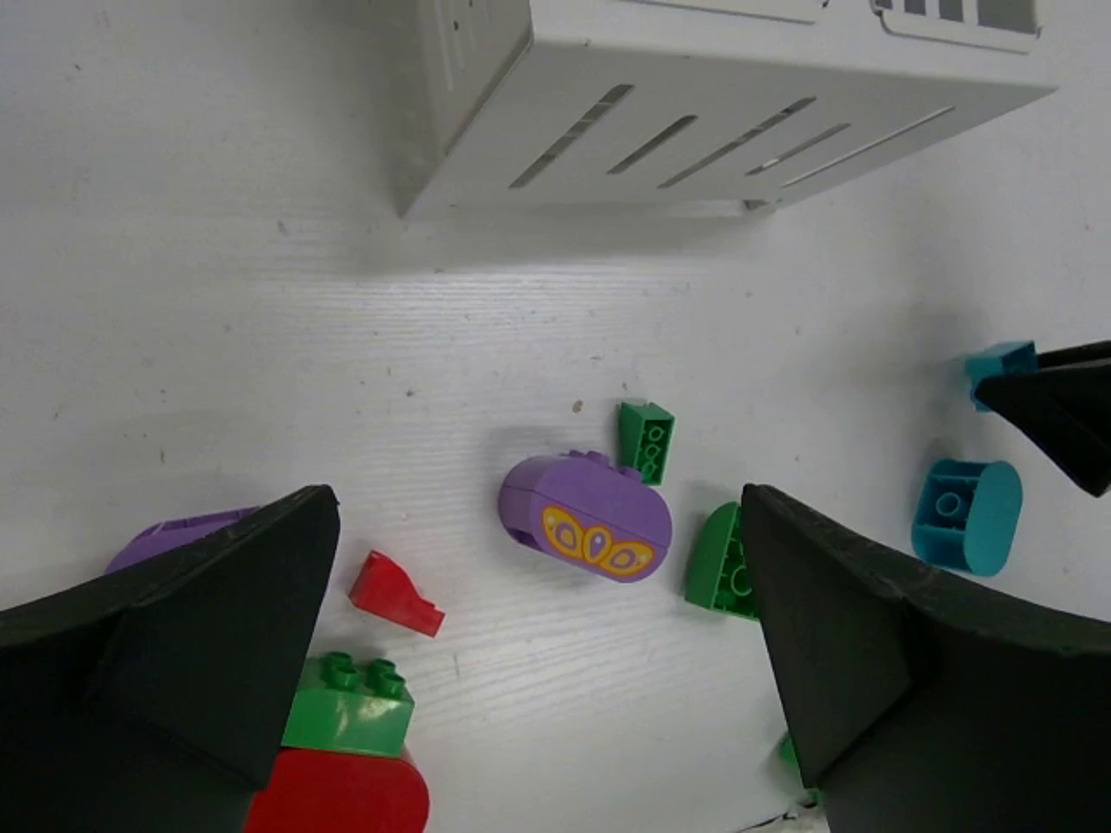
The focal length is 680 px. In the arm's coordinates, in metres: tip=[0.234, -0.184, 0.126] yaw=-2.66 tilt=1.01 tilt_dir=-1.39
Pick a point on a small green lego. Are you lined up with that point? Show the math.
Small green lego: at (353, 710)
Going straight down, the gripper lands at: (412, 486)
Error right in the image ≈ -0.026 m
Error up in the image ≈ -0.071 m
Image right, in the arm's axes = (cos(yaw), sin(yaw)) = (cos(-2.66), sin(-2.66)) = (-0.886, -0.463)
Image up, in the arm's axes = (-sin(yaw), cos(yaw)) = (0.463, -0.886)
Move = error right × image right + error up × image up = -0.026 × (-0.886, -0.463) + (-0.071) × (0.463, -0.886) = (-0.010, 0.075) m
New position = tip + move = (0.234, -0.184) + (-0.010, 0.075) = (0.224, -0.109) m
Distance to move = √((-0.010)² + 0.075²) = 0.076 m
Lined up (within 0.02 m)? 0.076 ≥ 0.02, so no
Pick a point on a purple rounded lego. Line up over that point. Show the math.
Purple rounded lego: at (573, 507)
Going straight down, the gripper lands at: (412, 486)
Error right in the image ≈ 0.053 m
Error up in the image ≈ -0.009 m
Image right, in the arm's axes = (cos(yaw), sin(yaw)) = (cos(-2.66), sin(-2.66)) = (-0.886, -0.463)
Image up, in the arm's axes = (-sin(yaw), cos(yaw)) = (0.463, -0.886)
Move = error right × image right + error up × image up = 0.053 × (-0.886, -0.463) + (-0.009) × (0.463, -0.886) = (-0.051, -0.017) m
New position = tip + move = (0.234, -0.184) + (-0.051, -0.017) = (0.183, -0.201) m
Distance to move = √((-0.051)² + (-0.017)²) = 0.054 m
Already lined up (within 0.02 m)? 0.054 ≥ 0.02, so no
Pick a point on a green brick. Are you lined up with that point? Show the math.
Green brick: at (719, 585)
Going straight down, the gripper lands at: (412, 486)
Error right in the image ≈ 0.132 m
Error up in the image ≈ -0.046 m
Image right, in the arm's axes = (cos(yaw), sin(yaw)) = (cos(-2.66), sin(-2.66)) = (-0.886, -0.463)
Image up, in the arm's axes = (-sin(yaw), cos(yaw)) = (0.463, -0.886)
Move = error right × image right + error up × image up = 0.132 × (-0.886, -0.463) + (-0.046) × (0.463, -0.886) = (-0.138, -0.020) m
New position = tip + move = (0.234, -0.184) + (-0.138, -0.020) = (0.096, -0.204) m
Distance to move = √((-0.138)² + (-0.020)²) = 0.139 m
Lined up (within 0.02 m)? 0.139 ≥ 0.02, so no
